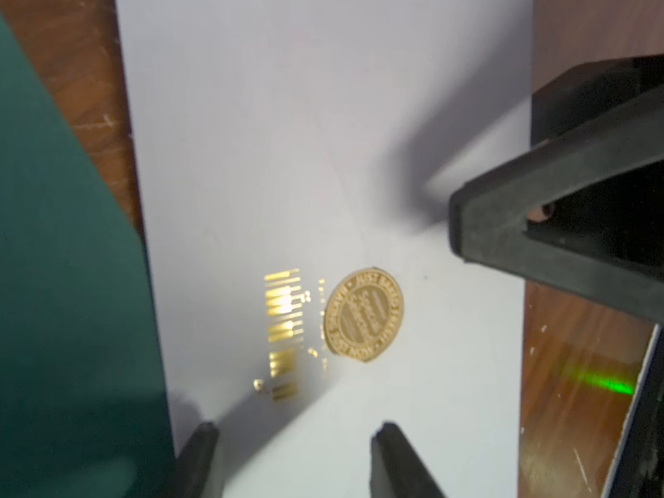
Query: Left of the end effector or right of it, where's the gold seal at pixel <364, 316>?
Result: Right.
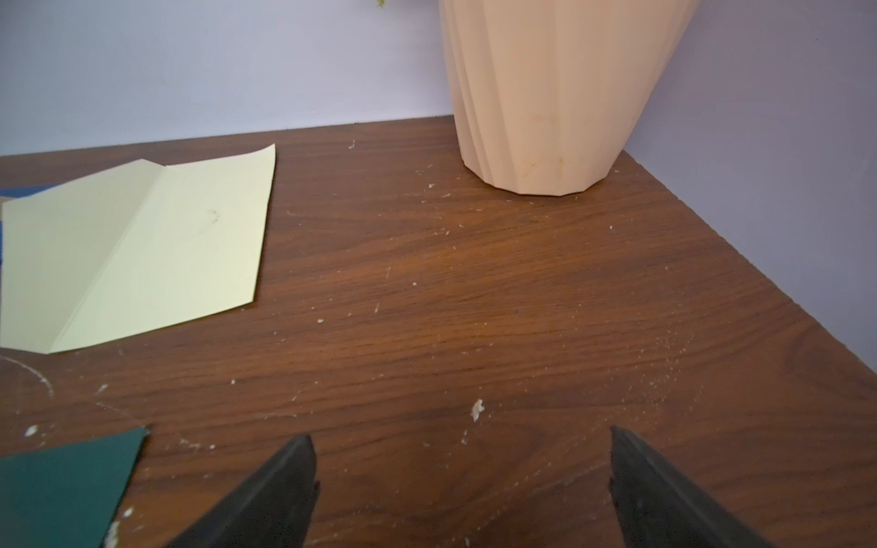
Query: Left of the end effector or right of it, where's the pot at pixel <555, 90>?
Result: Right.
